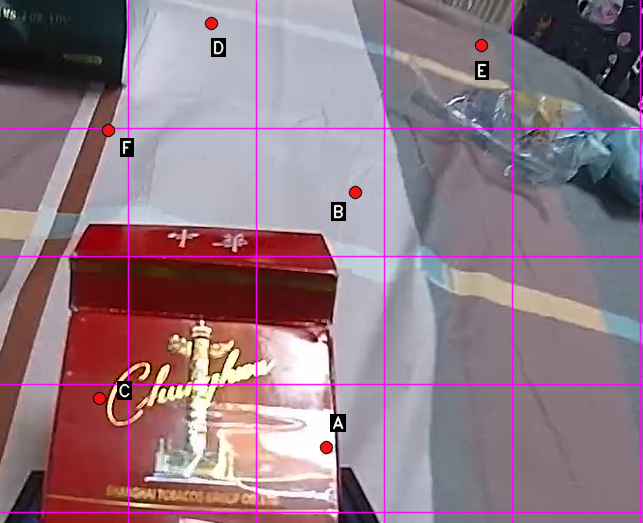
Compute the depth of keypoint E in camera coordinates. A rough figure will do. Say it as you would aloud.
eighteen inches
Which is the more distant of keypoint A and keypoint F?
keypoint F
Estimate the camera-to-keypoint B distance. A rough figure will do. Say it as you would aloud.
eleven inches
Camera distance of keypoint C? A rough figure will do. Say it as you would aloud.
four inches
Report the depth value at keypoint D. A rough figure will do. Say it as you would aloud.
thirteen inches
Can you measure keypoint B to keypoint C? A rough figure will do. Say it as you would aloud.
seven inches
